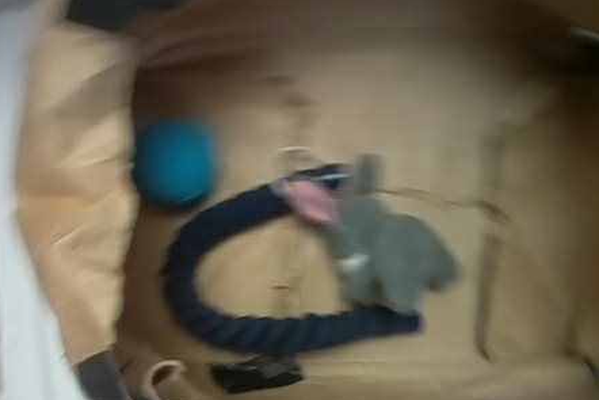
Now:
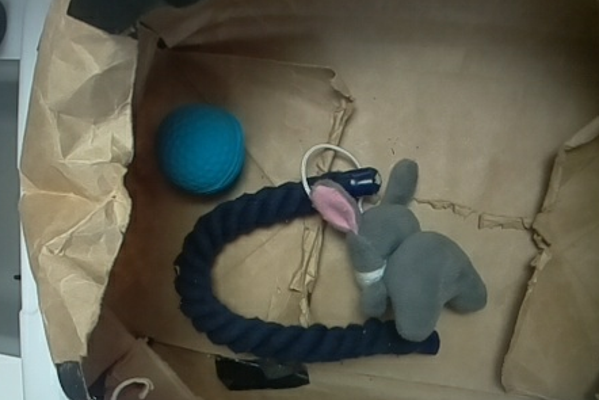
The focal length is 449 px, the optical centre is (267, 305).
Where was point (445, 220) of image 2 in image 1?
[409, 204]
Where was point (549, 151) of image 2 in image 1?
[491, 134]
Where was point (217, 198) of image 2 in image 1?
[195, 208]
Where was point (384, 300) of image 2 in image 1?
[370, 283]
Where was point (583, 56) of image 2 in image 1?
[515, 46]
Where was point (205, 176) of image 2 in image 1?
[181, 187]
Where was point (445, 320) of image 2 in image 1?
[425, 299]
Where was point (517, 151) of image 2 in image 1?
[467, 137]
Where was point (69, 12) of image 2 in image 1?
[68, 15]
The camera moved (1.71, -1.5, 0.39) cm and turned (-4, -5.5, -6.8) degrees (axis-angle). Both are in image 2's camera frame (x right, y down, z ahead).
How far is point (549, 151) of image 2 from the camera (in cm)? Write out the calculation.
Match in image 1: (491, 134)
Lens distortion: too large to triangulate
Estimated depth ≈ 19.9 cm
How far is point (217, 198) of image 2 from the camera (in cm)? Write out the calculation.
Match in image 1: (195, 208)
Lens distortion: small
With the camera's turn undone = (195, 208) rotated by (4, 5.5, 6.8) degrees = (252, 170)
Parallax in x = 252 − 217 = 35 px
Pixels from centre = 252 − 267 = -15 px
Depth = (focal length × move right − pixels from centre × move ahead) / parallax = (449 × 1.71 − (-15) × 0.39) / 35 = (767.79 − (-5.85)) / 35 = 773.64 / 35 = 22.1 cm
